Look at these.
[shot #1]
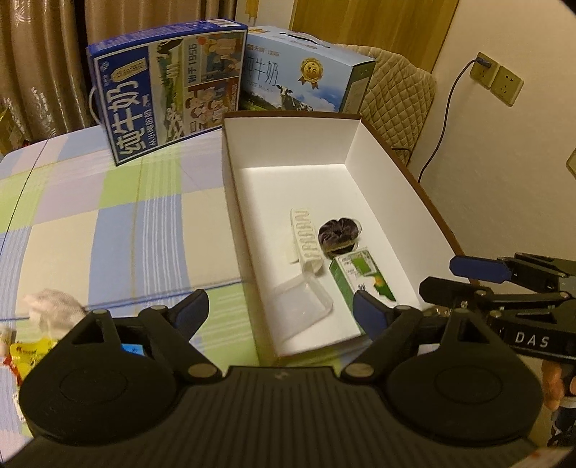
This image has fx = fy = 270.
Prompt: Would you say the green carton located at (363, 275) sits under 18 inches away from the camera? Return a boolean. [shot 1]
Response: True

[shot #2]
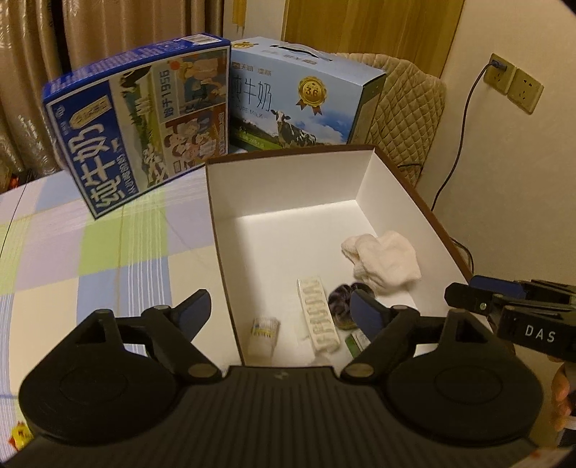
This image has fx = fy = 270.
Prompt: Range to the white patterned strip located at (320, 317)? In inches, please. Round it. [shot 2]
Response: 11 inches.

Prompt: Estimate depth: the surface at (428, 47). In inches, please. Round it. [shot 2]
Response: 20 inches.

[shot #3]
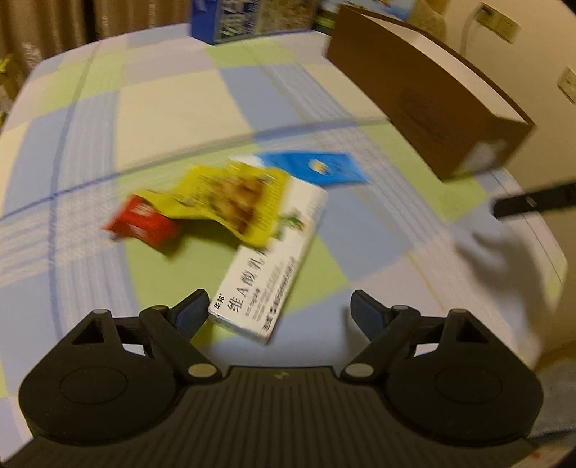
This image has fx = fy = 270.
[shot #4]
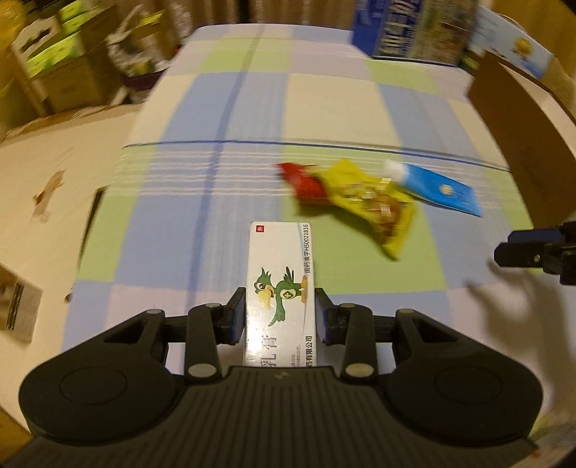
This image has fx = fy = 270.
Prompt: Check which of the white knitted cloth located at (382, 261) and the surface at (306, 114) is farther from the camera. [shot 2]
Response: The surface at (306, 114).

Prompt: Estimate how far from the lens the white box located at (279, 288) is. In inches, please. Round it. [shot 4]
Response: 6 inches.

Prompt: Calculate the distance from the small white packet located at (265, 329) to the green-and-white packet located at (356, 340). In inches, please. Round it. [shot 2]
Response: 4 inches.

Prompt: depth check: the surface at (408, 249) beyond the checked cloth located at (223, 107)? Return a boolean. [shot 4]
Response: False

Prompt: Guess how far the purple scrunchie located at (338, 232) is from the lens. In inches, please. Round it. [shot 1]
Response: 15 inches.

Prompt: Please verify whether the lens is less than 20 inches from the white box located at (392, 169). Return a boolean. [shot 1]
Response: True

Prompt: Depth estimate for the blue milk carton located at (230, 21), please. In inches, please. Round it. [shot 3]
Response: 14 inches.

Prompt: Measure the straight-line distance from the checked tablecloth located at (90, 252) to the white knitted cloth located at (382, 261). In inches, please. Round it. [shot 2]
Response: 16 inches.

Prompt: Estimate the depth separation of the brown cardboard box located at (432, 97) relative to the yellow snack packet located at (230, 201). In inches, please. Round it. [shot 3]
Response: 3 inches.

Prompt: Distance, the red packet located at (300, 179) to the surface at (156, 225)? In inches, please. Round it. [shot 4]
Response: 5 inches.

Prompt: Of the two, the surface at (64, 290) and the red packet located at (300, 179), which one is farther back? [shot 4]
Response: The surface at (64, 290).

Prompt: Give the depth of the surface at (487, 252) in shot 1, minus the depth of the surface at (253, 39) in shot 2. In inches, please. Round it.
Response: 8 inches.

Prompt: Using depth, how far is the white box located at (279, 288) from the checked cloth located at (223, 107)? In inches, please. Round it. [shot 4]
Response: 11 inches.

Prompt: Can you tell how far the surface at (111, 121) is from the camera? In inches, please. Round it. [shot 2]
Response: 11 inches.

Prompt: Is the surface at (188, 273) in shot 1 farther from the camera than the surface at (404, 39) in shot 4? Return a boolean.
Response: False

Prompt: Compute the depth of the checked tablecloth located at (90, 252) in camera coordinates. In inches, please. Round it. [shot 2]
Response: 13 inches.

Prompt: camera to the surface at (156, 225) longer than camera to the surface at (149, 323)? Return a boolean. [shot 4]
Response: True

